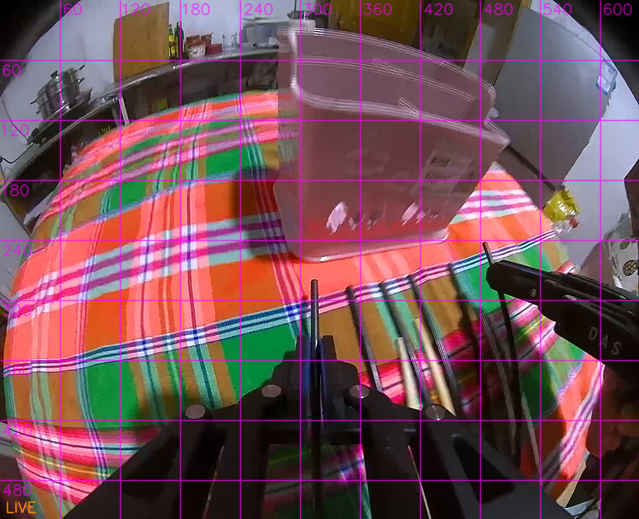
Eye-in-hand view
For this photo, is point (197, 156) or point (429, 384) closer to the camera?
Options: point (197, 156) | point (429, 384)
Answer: point (429, 384)
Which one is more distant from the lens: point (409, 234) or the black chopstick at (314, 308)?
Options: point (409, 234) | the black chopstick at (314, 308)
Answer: point (409, 234)
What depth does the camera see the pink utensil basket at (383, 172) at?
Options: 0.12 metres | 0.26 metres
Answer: 0.12 metres
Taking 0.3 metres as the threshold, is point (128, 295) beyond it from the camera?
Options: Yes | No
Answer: No
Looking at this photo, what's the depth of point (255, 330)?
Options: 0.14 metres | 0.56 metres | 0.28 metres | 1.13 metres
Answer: 0.14 metres
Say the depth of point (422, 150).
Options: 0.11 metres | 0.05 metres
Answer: 0.11 metres
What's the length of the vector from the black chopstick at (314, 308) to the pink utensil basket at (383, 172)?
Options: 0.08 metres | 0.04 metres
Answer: 0.08 metres
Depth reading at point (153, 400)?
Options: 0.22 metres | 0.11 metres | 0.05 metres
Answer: 0.11 metres
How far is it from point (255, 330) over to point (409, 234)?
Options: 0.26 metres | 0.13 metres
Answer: 0.13 metres
